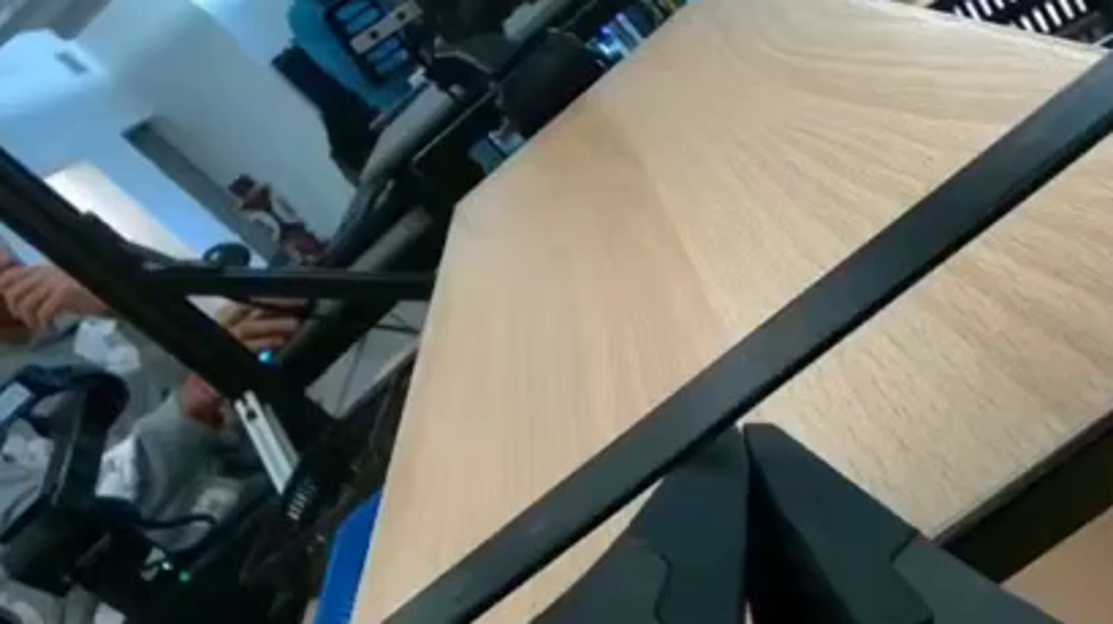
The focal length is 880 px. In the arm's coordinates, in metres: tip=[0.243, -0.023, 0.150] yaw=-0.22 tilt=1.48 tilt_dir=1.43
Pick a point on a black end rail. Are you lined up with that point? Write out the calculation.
Black end rail: at (984, 199)
Spot straight below the gripper: (842, 551)
Gap right in the image: about 0.039 m
Gap up in the image: about 0.003 m
Image right, in the arm's axes = (cos(yaw), sin(yaw)) = (cos(-0.22), sin(-0.22)) = (0.976, -0.218)
Image up, in the arm's axes = (-sin(yaw), cos(yaw)) = (0.218, 0.976)
Move = gap right * image right + gap up * image up = 0.039 * (0.976, -0.218) + 0.003 * (0.218, 0.976) = (0.039, -0.006) m
New position = tip + move = (0.243, -0.023) + (0.039, -0.006) = (0.282, -0.029) m
Length of the move = sqrt(0.039^2 + (-0.006)^2) = 0.039 m
Lined up (within 0.02 m)? 0.039 >= 0.02, so no
